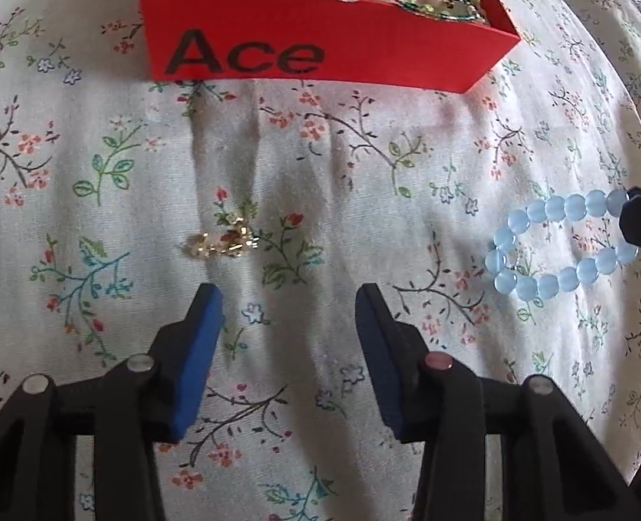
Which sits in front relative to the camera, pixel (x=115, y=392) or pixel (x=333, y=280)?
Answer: Pixel (x=115, y=392).
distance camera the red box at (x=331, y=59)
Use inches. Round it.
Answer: 6 inches.
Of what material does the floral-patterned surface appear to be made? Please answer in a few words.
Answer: Woven fabric
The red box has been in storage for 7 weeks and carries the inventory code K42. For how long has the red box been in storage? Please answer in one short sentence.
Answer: The red box has been in storage for 7 weeks.
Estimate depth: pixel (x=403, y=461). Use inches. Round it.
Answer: 5 inches.
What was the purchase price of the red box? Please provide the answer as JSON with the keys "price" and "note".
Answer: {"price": null, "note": "The purchase price cannot be determined from the photo."}
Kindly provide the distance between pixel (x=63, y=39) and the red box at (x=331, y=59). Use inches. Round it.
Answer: 5 inches.
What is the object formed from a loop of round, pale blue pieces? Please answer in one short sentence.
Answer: It appears to be a beaded bracelet.
